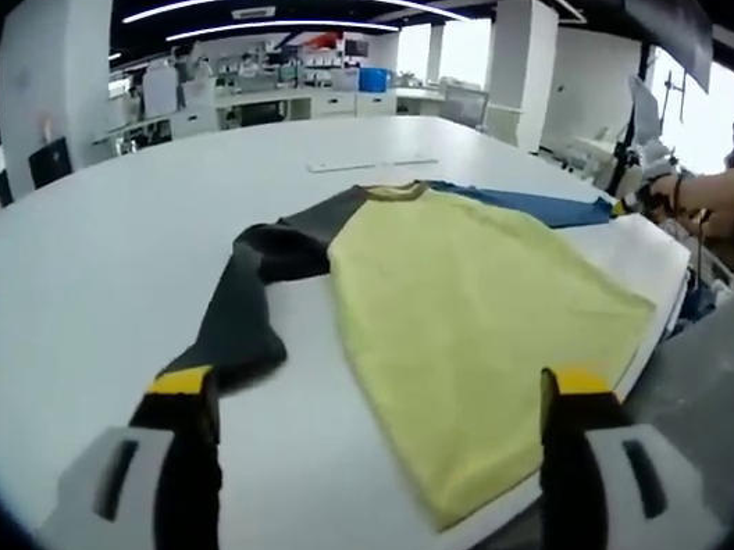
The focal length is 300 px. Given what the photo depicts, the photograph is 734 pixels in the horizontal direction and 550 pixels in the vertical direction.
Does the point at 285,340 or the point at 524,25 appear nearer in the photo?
the point at 285,340

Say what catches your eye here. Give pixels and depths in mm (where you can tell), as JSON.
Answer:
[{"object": "dark sleeve", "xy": [246, 314], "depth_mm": 235}, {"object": "white table", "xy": [71, 284]}]

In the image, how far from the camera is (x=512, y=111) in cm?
307.1

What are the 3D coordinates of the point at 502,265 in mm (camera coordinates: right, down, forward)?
(161, -9, 324)

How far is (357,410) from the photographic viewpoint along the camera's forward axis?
0.191 meters

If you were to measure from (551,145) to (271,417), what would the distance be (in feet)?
19.042

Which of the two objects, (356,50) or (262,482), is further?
(356,50)

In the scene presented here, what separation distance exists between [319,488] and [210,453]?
4.25 inches

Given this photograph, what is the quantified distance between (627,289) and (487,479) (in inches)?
13.35

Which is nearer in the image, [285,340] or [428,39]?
[285,340]

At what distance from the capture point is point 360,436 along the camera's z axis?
0.175 m

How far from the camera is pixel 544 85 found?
10.661 ft

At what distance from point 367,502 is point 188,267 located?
30.0 centimetres

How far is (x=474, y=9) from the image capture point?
12.028 feet

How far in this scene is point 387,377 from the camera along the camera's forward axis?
0.212m

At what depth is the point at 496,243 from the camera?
36.0 cm

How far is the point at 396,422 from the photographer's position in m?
0.182

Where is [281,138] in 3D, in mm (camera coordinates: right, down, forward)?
(-254, -395, 766)
